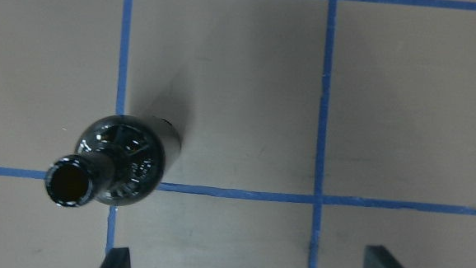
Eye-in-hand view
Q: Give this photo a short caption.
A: Dark bottle on a blue-lined surface
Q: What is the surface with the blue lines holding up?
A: A dark glass bottle is standing on it.
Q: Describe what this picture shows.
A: A dark, shiny bottle stands upright on a grey-brown surface marked with a grid of blue lines, seen from above, with dark gripper tips at the bottom edge.
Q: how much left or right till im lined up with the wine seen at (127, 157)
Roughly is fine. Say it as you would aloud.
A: eight centimetres to the left
